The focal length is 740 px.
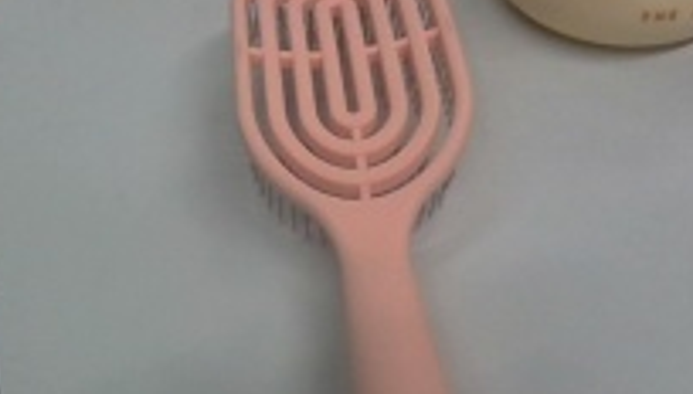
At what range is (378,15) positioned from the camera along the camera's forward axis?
10.04 inches

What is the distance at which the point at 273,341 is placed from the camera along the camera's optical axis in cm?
21.9

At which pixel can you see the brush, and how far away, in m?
(368,259), 0.208 m

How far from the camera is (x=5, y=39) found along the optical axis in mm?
309

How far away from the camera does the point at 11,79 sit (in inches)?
11.57

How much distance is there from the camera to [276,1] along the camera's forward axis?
26.2 cm

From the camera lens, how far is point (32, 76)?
29.4 cm

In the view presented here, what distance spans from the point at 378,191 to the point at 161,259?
75 millimetres

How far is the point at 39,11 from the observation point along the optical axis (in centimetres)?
31.8

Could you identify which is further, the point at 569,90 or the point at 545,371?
the point at 569,90

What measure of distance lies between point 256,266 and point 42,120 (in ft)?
0.364

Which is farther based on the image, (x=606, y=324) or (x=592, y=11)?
(x=592, y=11)

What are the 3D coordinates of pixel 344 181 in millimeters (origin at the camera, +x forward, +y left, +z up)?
(220, 1, 4)

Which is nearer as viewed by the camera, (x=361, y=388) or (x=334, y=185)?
(x=361, y=388)

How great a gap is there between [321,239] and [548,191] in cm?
7.6

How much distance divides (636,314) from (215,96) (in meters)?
0.165

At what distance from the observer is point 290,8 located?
0.258 metres

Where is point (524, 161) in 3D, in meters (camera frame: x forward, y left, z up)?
(0.257, -0.060, 0.011)
